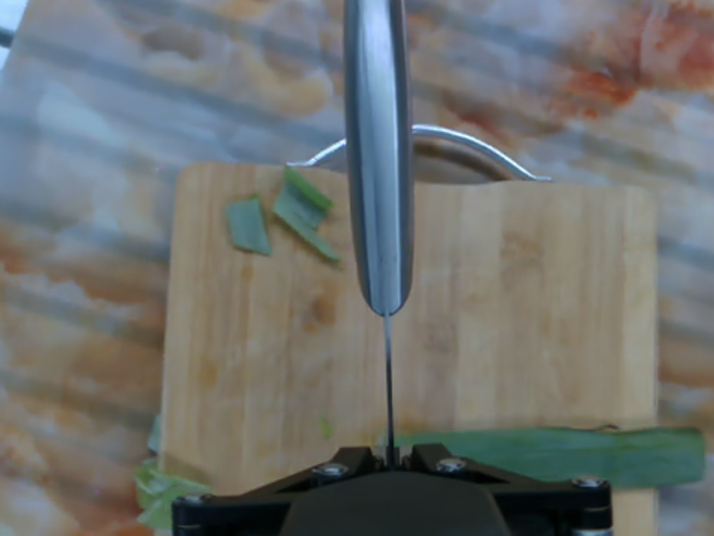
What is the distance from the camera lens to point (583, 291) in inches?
12.81

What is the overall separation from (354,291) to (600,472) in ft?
0.478

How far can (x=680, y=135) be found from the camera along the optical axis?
348 millimetres

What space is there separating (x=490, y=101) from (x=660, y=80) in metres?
0.092

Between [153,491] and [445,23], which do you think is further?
[445,23]

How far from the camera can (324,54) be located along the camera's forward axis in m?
0.351

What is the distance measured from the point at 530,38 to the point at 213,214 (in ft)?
0.612

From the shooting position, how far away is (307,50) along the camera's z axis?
0.351m

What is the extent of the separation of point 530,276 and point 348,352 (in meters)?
0.096

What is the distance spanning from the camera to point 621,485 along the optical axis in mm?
317

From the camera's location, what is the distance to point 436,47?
351 mm

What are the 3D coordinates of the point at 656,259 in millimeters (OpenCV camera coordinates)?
(148, -4, 327)

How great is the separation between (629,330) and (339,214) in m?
0.153

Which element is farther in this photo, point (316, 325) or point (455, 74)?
point (455, 74)

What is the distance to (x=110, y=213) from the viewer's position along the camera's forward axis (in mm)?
346

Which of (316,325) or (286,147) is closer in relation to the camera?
(316,325)

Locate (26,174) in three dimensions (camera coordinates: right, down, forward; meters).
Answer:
(-0.163, -0.046, 0.347)

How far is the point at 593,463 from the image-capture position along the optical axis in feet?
1.028

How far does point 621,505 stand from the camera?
1.044 feet

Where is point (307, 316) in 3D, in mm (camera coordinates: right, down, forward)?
(-24, 23, 325)

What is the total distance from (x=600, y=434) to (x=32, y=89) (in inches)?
12.85
